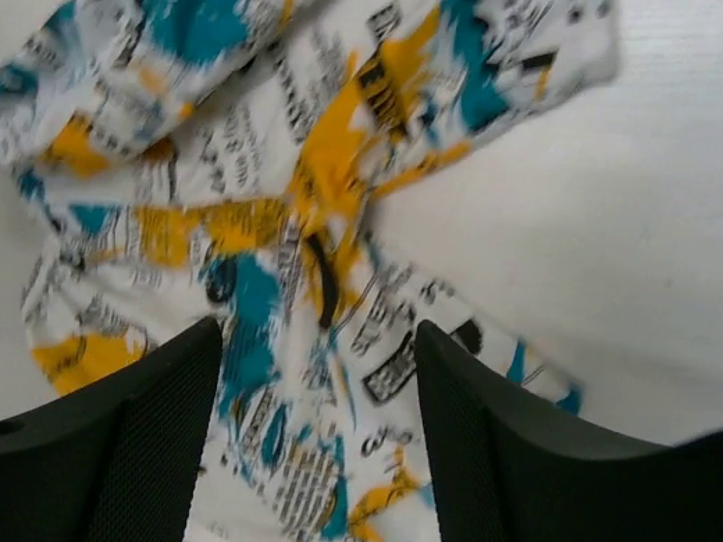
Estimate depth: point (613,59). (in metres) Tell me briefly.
0.263 meters.

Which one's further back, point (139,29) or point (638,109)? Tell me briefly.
The more distant is point (139,29).

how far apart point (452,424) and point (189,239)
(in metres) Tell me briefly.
0.348 meters

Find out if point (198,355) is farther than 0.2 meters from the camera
No

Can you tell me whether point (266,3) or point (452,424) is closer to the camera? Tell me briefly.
Point (452,424) is closer.

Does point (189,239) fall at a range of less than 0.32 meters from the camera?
No

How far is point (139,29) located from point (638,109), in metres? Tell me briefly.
About 0.289 meters.

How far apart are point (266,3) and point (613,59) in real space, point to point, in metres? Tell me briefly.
0.193 meters or so.

